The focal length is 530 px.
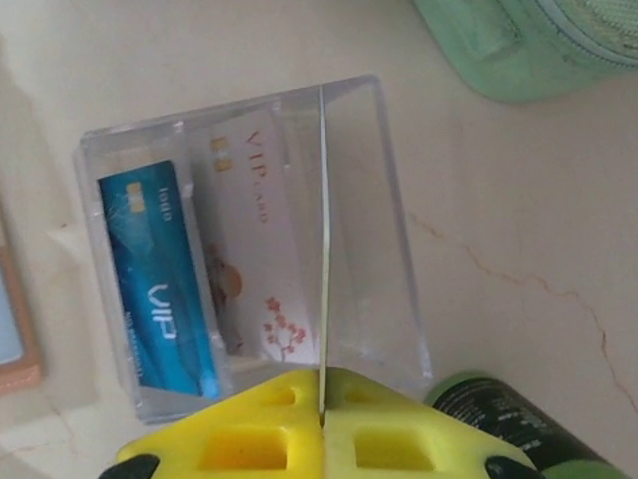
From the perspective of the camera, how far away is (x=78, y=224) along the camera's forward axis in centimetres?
22.0

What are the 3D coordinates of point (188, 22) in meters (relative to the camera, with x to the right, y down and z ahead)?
(-0.055, -0.091, 0.217)

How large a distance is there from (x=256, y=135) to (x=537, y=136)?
5.36 inches

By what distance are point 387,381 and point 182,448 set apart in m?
0.18

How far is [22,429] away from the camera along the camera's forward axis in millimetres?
225

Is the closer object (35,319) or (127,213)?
(127,213)

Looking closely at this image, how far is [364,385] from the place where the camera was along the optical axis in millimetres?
84

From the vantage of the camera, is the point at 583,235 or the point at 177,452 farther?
the point at 583,235

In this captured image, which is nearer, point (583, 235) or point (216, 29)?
point (216, 29)

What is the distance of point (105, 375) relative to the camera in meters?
0.23

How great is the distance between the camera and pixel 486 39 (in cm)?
18.9

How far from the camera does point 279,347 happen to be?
0.19m

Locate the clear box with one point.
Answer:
(387,221)

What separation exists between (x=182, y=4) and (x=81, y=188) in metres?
0.09

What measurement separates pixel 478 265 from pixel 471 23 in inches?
4.12

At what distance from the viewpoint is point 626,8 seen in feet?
0.47

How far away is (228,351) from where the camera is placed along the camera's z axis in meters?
0.20

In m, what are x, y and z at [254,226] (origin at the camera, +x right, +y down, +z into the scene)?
(-0.022, -0.005, 0.182)
